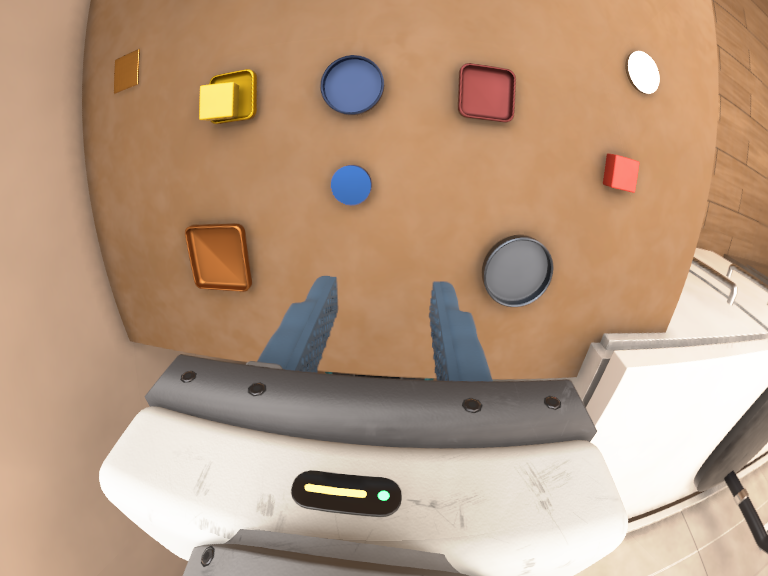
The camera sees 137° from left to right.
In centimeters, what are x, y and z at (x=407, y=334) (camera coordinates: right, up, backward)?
(3.1, -6.2, -42.4)

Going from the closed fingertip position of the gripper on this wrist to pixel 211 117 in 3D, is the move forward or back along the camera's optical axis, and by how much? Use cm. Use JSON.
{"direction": "forward", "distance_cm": 11.4}

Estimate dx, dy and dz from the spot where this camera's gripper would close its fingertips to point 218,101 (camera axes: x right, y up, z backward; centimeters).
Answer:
(-17.6, 20.3, -10.7)

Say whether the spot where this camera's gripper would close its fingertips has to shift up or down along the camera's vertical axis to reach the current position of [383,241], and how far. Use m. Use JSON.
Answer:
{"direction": "up", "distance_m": 0.058}

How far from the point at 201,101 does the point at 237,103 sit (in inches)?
1.67

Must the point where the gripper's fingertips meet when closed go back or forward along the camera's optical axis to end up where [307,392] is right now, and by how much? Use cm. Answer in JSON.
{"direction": "back", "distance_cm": 9.3}

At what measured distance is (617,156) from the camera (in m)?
0.279

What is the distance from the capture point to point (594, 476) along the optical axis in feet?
0.152

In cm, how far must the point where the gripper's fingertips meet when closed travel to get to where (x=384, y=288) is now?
23.2

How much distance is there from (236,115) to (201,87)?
2.13 inches

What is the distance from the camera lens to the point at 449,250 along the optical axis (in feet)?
1.210

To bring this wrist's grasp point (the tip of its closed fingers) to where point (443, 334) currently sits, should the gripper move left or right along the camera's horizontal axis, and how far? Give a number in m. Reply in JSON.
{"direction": "right", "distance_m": 0.022}

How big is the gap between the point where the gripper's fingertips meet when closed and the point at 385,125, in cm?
23.0

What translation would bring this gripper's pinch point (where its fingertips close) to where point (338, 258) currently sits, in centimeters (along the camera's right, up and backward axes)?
(-5.5, 3.9, -21.8)

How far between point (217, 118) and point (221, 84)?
0.127 ft

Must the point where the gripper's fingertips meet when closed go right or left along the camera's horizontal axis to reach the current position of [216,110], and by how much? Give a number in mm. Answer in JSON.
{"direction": "left", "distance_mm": 179}

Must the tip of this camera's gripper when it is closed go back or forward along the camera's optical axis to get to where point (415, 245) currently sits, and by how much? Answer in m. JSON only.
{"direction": "forward", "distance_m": 0.205}

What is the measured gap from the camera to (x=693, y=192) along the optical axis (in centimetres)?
29.6

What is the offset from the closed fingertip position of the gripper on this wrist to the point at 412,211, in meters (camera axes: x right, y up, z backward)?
(0.032, 0.090, -0.188)

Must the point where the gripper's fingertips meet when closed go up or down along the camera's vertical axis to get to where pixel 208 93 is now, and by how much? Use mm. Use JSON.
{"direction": "up", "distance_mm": 212}
